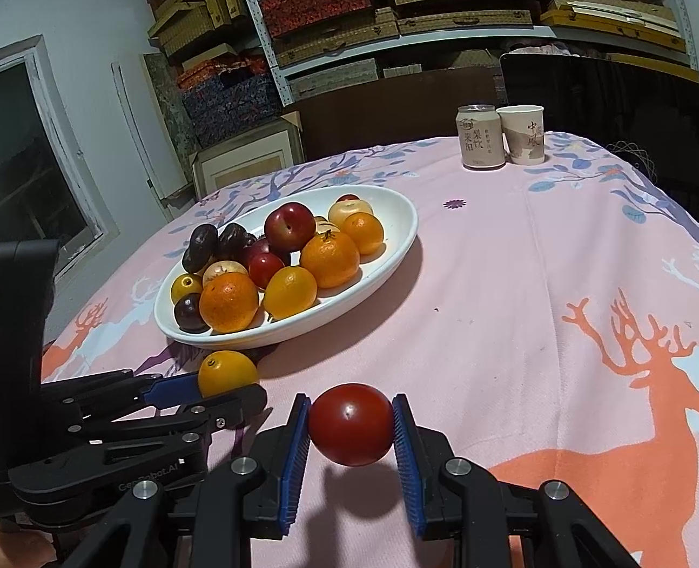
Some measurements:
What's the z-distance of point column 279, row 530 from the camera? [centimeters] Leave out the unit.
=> 5.7
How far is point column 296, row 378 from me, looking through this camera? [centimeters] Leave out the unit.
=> 20.5
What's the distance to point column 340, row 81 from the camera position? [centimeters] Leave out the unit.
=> 125.5
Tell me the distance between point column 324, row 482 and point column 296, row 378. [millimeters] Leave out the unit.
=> 78
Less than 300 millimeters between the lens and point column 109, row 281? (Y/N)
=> N
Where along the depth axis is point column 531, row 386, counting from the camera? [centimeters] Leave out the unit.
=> 14.4
